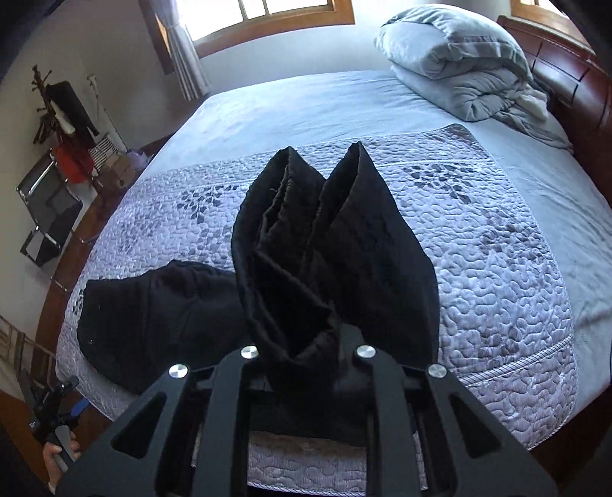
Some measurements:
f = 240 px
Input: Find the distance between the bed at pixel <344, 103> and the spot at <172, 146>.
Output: ~81.9 centimeters
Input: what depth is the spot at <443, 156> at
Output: ~51.8 centimeters
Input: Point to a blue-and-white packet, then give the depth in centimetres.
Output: I don't see a blue-and-white packet.
